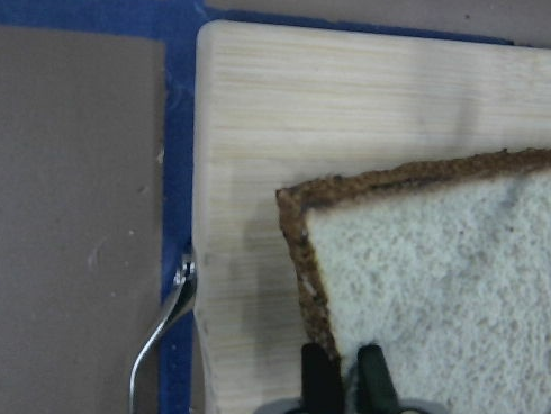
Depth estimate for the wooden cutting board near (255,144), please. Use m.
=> Depth: 0.13 metres.
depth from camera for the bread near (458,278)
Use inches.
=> 6 inches.
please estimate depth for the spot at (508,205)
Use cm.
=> About 14 centimetres from the camera.
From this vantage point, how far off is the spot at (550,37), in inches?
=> The camera is 7 inches from the spot at (550,37).
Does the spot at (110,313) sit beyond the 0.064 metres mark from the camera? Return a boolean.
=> true
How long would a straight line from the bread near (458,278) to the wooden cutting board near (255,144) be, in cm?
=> 7 centimetres or so.
